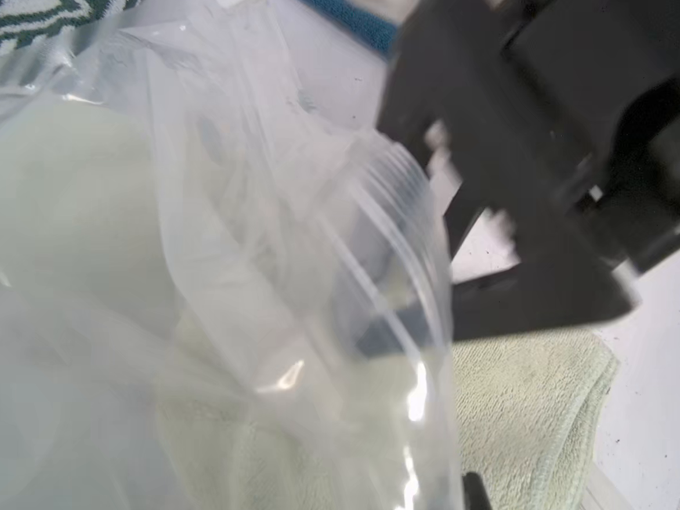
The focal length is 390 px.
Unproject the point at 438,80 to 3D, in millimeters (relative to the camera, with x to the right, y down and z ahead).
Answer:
(21, -34, 81)

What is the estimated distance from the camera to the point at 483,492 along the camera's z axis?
7.1 cm

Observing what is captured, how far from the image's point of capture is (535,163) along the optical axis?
6.8cm

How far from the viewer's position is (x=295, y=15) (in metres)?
0.32

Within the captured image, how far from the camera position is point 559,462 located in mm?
200

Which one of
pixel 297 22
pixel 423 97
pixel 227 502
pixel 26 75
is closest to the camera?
pixel 423 97

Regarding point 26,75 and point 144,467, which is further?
point 26,75

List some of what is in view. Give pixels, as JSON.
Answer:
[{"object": "zip-seal strip", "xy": [402, 169]}]

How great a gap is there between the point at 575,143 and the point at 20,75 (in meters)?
0.32

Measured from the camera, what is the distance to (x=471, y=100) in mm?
75

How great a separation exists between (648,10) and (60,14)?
1.098ft

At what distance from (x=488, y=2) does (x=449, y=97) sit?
0.02 m

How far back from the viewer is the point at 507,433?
0.21 m

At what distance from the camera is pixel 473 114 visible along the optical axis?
0.07 meters

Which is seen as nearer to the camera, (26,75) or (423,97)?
(423,97)

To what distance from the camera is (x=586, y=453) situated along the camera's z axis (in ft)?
0.66

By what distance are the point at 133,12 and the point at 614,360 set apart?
1.281 feet

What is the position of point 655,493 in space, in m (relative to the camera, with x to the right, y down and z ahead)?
(0.192, 0.139, 0.196)
